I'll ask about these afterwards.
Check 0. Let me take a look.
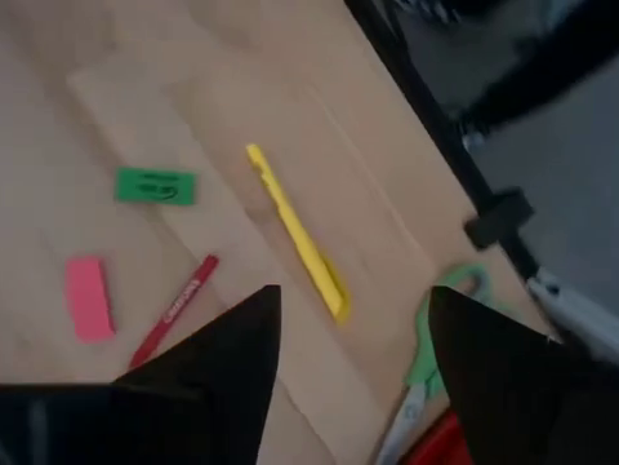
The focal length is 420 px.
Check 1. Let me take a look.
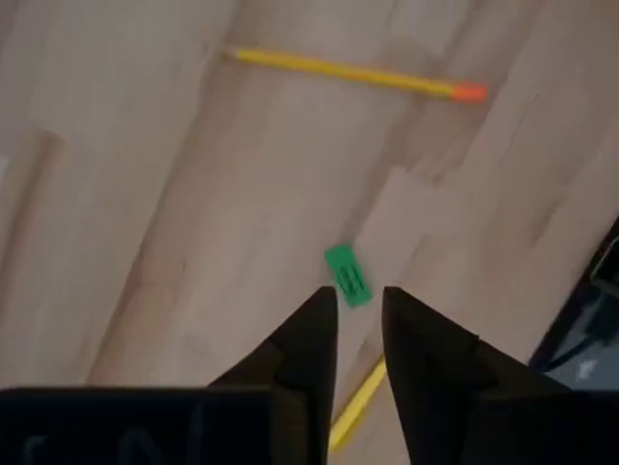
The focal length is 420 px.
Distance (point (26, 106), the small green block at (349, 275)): 24 cm.
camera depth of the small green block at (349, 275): 32 cm.
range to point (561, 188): 33 cm.
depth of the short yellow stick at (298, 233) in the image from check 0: 28 cm.
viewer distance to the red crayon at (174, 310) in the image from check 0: 27 cm.
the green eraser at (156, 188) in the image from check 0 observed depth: 27 cm.
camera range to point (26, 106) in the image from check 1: 26 cm.
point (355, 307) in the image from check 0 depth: 30 cm.
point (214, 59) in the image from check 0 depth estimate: 29 cm.
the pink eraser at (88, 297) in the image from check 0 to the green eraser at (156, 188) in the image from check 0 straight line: 8 cm.
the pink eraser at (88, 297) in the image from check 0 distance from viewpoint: 26 cm.
